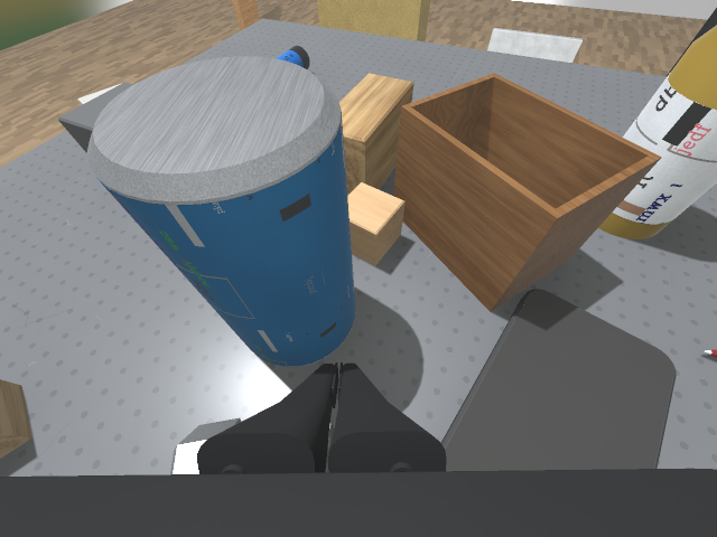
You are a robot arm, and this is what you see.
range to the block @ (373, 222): 18 centimeters
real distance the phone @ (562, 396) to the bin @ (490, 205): 10 centimeters
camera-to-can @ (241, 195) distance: 7 centimeters
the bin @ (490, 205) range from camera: 14 centimeters
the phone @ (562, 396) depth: 14 centimeters
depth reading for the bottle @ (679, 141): 16 centimeters
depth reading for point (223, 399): 15 centimeters
